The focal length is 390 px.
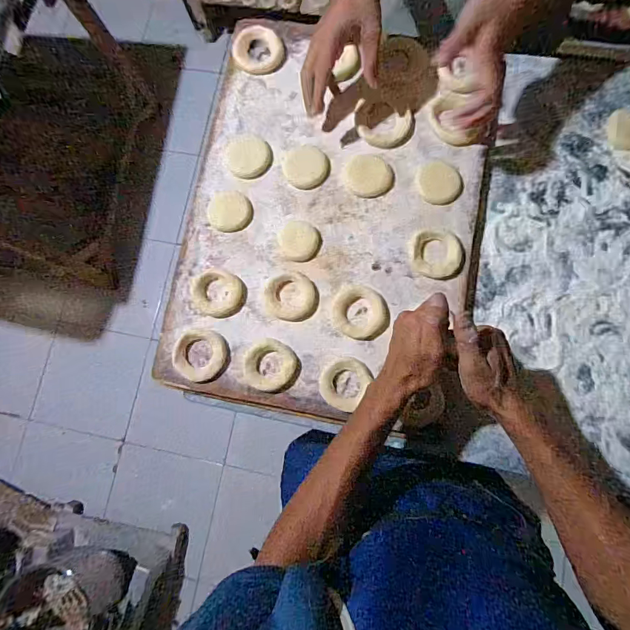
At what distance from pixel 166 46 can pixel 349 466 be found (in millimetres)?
1971

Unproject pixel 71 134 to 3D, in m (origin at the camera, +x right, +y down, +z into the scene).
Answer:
(-0.862, -0.639, 1.377)

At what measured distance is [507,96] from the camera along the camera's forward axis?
1.963 feet

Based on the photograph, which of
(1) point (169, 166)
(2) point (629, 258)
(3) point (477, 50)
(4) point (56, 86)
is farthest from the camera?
(1) point (169, 166)

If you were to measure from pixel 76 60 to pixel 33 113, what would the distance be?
0.921 feet

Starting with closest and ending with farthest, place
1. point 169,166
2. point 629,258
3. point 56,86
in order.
point 629,258 → point 56,86 → point 169,166

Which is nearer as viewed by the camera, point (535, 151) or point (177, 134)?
point (535, 151)

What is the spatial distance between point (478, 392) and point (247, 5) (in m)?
1.756

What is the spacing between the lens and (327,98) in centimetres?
59.0

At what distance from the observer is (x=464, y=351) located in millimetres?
393

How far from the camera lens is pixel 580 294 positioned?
55.1 cm

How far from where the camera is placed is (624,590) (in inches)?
13.13

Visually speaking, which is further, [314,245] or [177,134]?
[177,134]

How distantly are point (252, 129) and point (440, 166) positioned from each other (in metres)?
0.294

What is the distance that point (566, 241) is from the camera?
0.567 metres

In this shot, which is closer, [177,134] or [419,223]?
[419,223]

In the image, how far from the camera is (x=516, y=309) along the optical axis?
55.6cm

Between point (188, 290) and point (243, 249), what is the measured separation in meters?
0.101

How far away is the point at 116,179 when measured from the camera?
5.098ft

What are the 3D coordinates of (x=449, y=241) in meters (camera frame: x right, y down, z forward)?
(0.191, -0.104, 0.550)

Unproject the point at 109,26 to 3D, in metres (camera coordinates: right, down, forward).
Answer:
(-0.874, -1.228, 1.657)

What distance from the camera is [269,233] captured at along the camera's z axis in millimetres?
582

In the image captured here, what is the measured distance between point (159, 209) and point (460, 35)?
1.453 m
